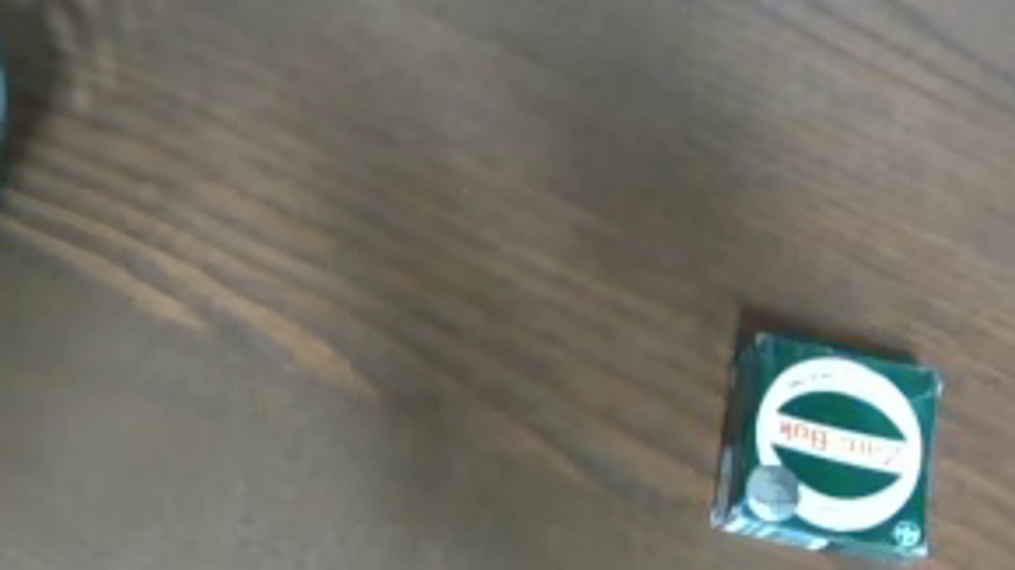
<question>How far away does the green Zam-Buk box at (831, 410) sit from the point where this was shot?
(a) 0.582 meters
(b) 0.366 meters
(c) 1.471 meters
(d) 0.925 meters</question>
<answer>(b)</answer>
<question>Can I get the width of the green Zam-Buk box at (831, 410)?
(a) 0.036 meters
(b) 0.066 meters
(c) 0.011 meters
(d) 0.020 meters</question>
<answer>(b)</answer>
